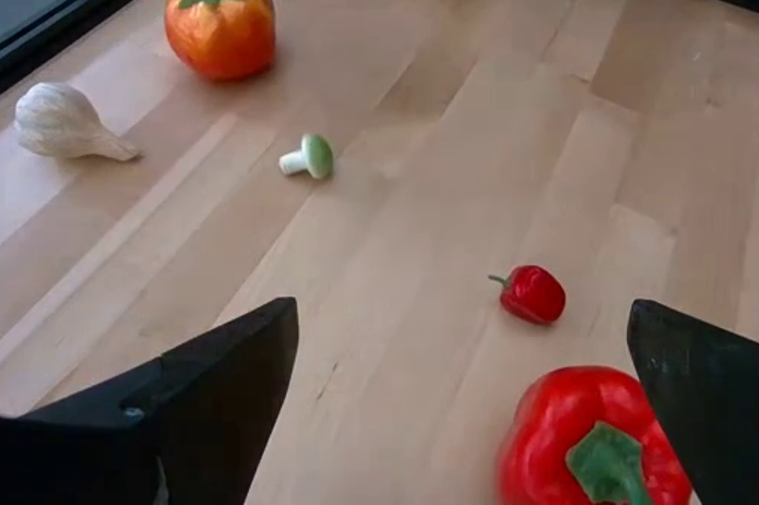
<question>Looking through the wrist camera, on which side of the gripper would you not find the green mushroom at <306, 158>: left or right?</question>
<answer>right</answer>
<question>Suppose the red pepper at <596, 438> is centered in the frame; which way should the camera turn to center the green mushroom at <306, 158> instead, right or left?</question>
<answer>left</answer>
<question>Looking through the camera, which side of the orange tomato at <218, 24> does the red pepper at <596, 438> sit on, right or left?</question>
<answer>right</answer>
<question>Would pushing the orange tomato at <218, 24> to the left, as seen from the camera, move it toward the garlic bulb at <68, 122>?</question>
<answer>yes</answer>
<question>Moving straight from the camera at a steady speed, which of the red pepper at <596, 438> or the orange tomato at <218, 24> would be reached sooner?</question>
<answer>the red pepper</answer>
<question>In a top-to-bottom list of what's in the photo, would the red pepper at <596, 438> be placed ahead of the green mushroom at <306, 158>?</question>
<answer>no</answer>
